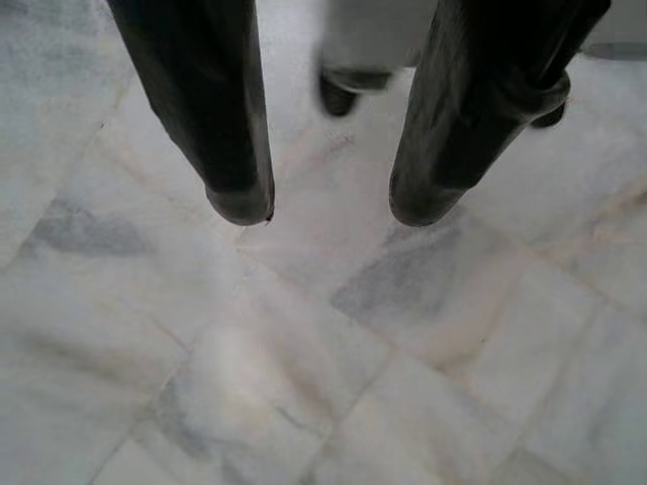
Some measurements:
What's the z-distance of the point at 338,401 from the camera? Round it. 26 inches
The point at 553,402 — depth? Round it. 26 inches
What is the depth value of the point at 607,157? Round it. 24 inches
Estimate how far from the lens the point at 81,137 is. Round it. 25 inches
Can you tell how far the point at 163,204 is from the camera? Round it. 25 inches
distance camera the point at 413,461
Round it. 27 inches
